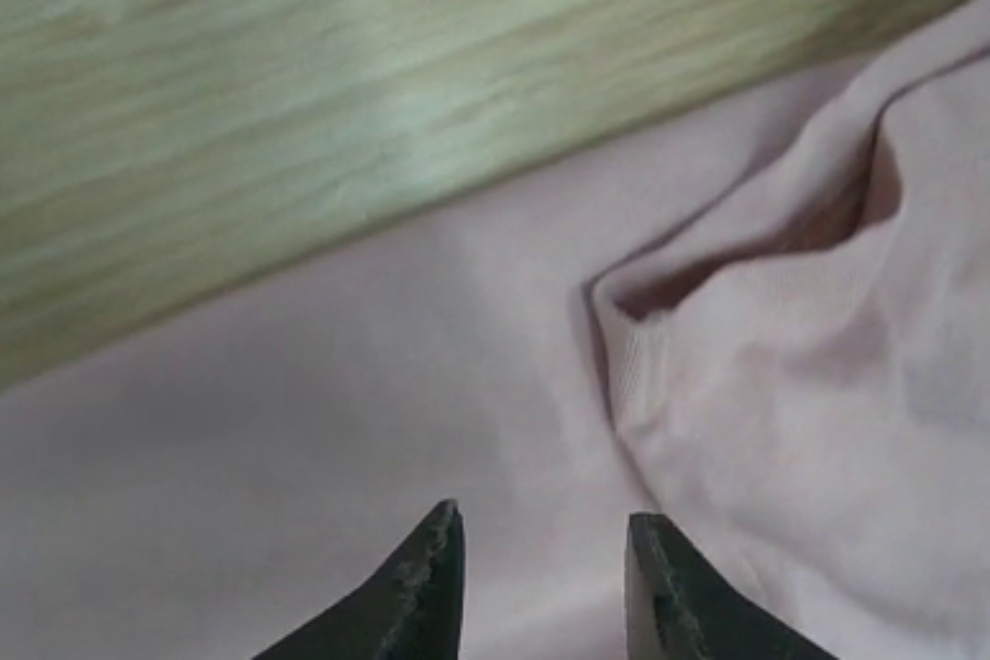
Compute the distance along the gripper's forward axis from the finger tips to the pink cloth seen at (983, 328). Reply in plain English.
2.8 in more.
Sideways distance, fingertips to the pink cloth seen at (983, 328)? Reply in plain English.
Looks like 3.7 in to the right.
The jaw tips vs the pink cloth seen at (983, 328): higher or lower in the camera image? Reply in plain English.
The jaw tips are lower in the camera image.
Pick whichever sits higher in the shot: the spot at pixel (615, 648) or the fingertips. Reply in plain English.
In the shot, the fingertips appear higher than the spot at pixel (615, 648).
